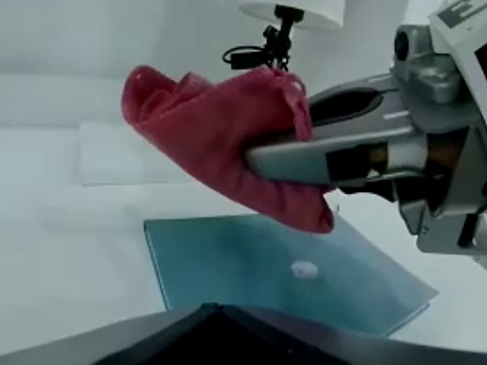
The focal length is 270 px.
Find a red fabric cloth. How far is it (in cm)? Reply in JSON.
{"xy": [199, 123], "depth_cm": 15.0}
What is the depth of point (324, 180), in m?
0.14
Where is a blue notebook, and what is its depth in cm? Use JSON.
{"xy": [338, 282], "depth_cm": 18.3}
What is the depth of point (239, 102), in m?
0.15
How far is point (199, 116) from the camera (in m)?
0.15
